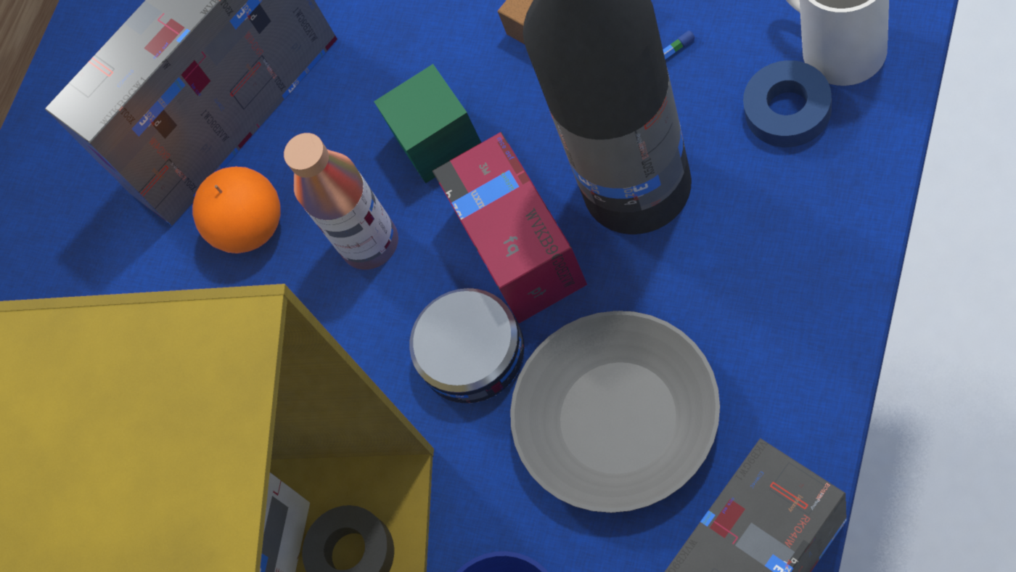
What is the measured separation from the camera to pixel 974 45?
84.16 inches

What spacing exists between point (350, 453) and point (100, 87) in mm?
346

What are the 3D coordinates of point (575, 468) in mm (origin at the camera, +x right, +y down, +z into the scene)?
(50, 135, 1061)

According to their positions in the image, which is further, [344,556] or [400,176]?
[400,176]

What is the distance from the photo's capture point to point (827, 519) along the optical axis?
3.083 feet

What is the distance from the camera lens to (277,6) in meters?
1.186

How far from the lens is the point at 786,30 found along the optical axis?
46.35 inches

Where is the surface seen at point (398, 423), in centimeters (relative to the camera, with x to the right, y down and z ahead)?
(-7.9, 9.8, 102.4)

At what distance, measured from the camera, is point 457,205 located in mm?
1098

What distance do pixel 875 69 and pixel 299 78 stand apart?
49.1 centimetres

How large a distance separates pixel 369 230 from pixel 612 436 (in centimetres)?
25.0

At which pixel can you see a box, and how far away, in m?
(511,227), 1.080 m

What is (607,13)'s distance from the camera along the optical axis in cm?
90.1

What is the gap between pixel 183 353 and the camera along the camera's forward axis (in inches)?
31.90

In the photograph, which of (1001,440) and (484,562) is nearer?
(484,562)

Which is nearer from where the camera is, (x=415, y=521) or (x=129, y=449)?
(x=129, y=449)

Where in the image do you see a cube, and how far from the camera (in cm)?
[428, 121], 115.0 cm

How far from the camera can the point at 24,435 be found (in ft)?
2.664

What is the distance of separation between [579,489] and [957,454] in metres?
1.022
